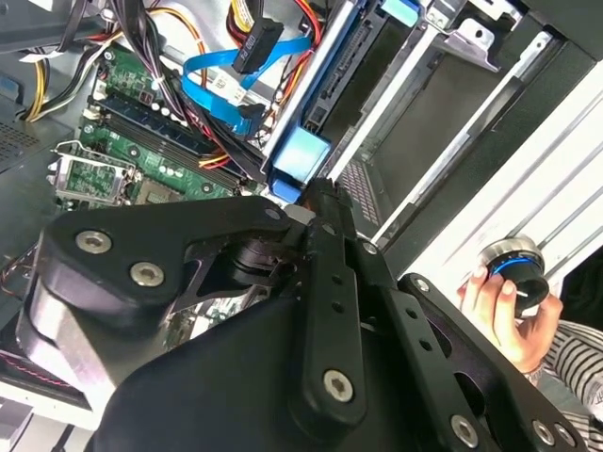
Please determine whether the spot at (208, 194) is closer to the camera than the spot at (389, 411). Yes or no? no
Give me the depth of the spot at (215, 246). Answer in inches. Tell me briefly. Estimated at 3.7 inches.
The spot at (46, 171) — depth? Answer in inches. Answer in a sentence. Its depth is about 13.1 inches.
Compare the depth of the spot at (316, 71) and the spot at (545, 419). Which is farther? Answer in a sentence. I'd go with the spot at (316, 71).
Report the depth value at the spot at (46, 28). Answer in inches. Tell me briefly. 8.7 inches, roughly.
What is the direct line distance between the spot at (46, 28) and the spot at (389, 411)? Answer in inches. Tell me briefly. 10.7 inches
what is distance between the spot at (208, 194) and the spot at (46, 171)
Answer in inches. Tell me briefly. Roughly 5.7 inches in a straight line.
